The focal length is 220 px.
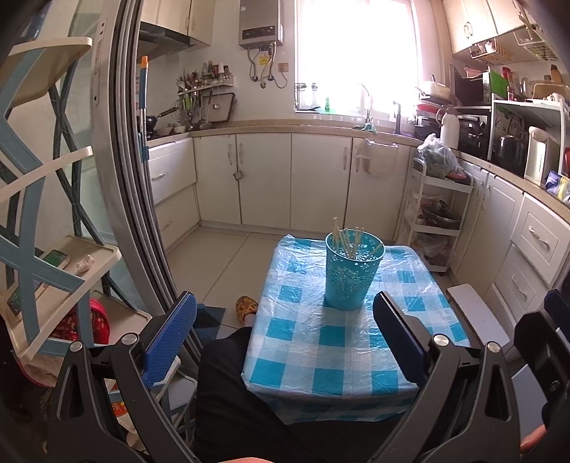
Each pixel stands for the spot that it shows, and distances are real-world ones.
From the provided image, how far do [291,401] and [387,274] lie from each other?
0.447 metres

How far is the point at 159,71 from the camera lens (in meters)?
1.352

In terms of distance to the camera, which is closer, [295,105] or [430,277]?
[430,277]

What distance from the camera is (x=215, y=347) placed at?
404 mm

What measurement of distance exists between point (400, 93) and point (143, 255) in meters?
2.019

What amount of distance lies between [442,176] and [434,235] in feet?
1.351

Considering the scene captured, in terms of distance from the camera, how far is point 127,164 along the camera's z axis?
0.316 metres

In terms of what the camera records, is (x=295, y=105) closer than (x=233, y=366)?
No

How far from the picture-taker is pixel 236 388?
0.312 metres

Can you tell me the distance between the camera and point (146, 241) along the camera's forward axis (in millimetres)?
393

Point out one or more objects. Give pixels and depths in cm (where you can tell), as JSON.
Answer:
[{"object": "shelf", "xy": [53, 281]}, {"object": "cloth", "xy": [296, 331], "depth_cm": 43.5}, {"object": "floor", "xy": [221, 256], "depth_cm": 139.2}, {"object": "phone", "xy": [55, 258]}, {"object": "slipper", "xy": [247, 306], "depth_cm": 92.0}, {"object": "cup", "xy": [355, 272], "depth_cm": 41.8}]

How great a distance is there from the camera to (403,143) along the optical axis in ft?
3.565

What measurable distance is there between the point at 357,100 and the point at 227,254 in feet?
5.211

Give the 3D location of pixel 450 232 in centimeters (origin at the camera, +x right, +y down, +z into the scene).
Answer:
(97.6, 0.7, 100.6)

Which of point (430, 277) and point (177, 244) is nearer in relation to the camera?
point (430, 277)

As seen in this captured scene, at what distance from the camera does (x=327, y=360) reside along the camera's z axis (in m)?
0.367

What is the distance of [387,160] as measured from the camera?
41.59 inches

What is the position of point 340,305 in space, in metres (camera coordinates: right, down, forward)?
(0.134, 0.172, 0.479)
